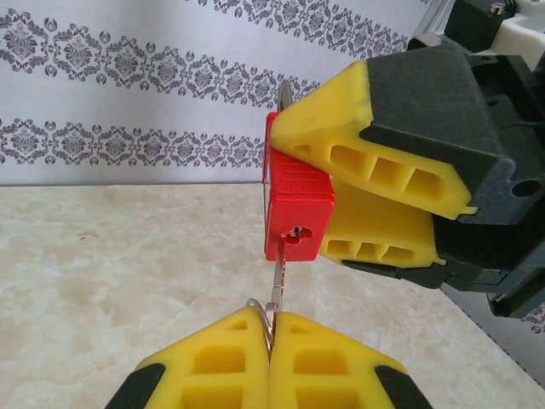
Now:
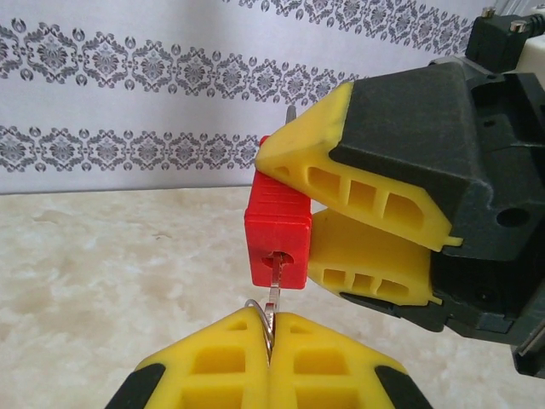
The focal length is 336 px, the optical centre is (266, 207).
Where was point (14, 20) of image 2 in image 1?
out of view
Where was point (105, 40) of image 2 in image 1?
[19, 19]
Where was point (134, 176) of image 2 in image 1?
[56, 171]
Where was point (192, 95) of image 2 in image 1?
[124, 87]
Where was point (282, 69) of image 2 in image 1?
[220, 66]
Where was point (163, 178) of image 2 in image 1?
[91, 174]
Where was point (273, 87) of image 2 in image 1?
[212, 84]
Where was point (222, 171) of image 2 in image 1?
[157, 168]
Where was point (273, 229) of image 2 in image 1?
moved
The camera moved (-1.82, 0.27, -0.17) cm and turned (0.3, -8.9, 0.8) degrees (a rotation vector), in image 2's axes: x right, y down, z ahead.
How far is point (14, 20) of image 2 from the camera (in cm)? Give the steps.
Same point in image 1: out of view, so can't triangulate
Depth ≈ 37.5 cm
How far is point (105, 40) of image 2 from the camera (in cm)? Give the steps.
Same point in image 1: (19, 19)
Lens distortion: small
Corrected for the turn = (19, 19) rotated by (-0.3, 8.9, -0.8) degrees = (90, 41)
Shift in x = 90 - 105 = -15 px
Pixels from centre = 90 - 266 = -176 px
Depth = (focal length × move right - pixels from centre × move ahead) / shift = (336 × (-1.82) - (-176) × (-0.17)) / (-15) = (-611.52 - 29.92) / (-15) = -641.44 / (-15) = 42.8 cm
